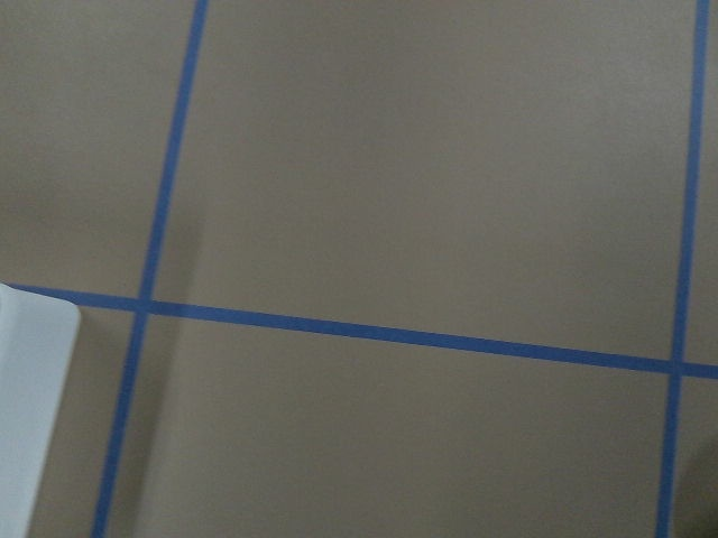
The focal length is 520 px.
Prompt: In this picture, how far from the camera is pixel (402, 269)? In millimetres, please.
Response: 392 mm.

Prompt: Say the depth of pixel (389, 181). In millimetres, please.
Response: 399 mm.

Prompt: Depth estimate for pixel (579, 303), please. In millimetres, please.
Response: 394 mm.

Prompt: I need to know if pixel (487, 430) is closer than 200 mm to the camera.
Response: No.

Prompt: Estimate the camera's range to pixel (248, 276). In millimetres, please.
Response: 388 mm.

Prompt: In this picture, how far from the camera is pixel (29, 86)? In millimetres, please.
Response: 398 mm.

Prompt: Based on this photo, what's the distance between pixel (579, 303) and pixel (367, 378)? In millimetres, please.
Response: 169 mm.

